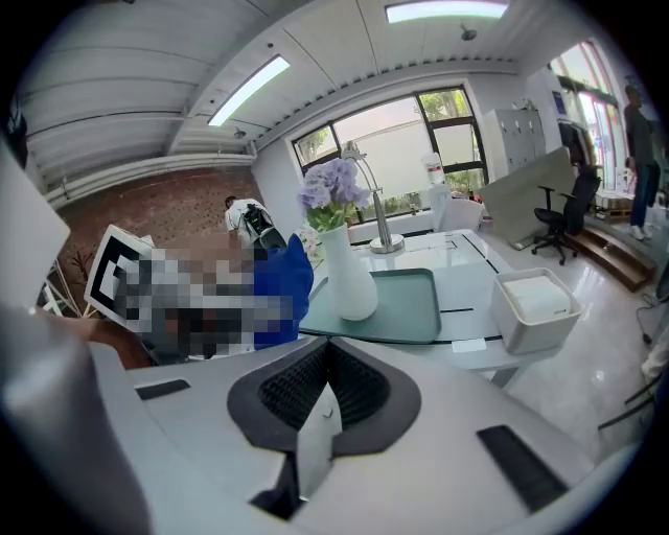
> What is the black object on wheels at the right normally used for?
Sitting on
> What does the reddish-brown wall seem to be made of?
It seems to be made of brick.
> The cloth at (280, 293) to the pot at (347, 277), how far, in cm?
15.1 centimeters
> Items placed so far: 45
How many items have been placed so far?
45 items
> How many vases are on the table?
There is one vase on the table.
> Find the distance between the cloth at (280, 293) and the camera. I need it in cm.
17.4 centimeters
